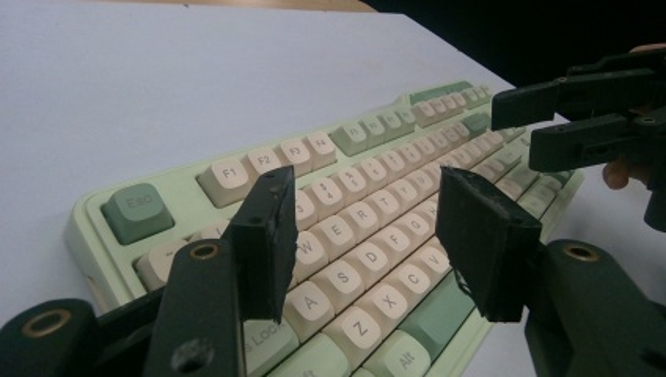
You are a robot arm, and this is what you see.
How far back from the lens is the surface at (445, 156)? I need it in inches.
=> Around 9.1in.
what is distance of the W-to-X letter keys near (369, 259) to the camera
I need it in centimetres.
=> Around 15.0cm.
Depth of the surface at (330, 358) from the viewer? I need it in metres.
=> Close to 0.115m.
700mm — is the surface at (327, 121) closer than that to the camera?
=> Yes
